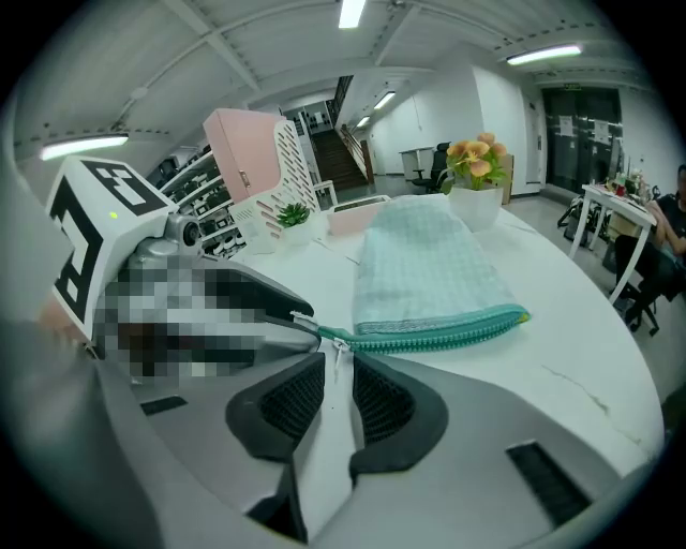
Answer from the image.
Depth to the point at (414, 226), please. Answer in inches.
6.8 in.

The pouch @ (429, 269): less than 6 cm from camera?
No.

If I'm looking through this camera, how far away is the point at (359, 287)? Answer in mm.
152 mm.

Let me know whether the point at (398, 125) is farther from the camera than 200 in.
No.

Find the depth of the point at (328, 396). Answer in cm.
9.5 cm.

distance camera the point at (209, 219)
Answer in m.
2.355 m.

